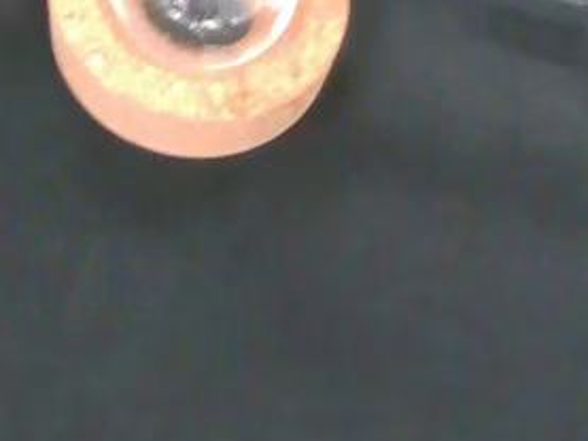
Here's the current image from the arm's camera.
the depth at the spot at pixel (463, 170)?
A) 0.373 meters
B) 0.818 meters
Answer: A) 0.373 meters
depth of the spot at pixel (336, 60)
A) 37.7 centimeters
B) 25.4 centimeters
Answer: A) 37.7 centimeters
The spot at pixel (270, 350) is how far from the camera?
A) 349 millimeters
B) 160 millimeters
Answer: A) 349 millimeters
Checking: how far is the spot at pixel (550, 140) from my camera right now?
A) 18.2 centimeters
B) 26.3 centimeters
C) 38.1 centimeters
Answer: C) 38.1 centimeters
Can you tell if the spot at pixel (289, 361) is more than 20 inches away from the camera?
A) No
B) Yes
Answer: A) No
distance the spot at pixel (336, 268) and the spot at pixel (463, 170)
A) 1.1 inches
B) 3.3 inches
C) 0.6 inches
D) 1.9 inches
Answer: D) 1.9 inches
